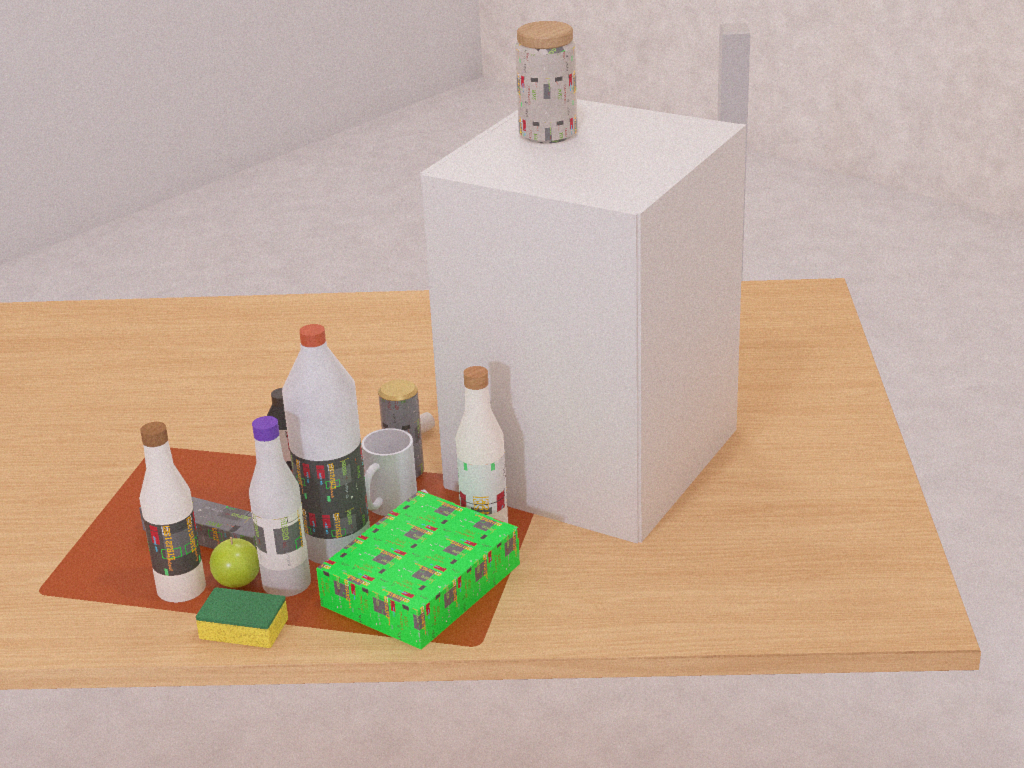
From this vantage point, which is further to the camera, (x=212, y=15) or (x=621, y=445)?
(x=212, y=15)

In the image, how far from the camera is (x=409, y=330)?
256.9 cm

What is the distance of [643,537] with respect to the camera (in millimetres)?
2041

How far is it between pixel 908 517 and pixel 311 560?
2.503 feet

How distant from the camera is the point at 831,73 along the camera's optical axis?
15.841 ft

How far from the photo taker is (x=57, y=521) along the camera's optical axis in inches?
84.12

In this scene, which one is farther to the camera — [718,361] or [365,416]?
[365,416]

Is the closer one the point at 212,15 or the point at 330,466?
the point at 330,466

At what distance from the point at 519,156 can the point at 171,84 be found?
3.125 meters

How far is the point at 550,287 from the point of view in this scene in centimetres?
192.2

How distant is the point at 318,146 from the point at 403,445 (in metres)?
3.353

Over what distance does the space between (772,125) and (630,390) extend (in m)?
3.299

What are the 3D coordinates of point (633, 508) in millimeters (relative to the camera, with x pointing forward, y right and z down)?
(2015, 152, 156)

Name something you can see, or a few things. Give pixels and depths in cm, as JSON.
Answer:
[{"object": "sponge", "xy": [242, 617], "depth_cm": 188.3}, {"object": "box", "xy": [419, 568], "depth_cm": 191.4}]

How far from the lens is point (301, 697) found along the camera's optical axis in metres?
2.931

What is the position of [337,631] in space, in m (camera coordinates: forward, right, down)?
(1.909, -0.207, 0.293)

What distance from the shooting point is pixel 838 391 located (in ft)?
7.698

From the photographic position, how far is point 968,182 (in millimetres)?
4653
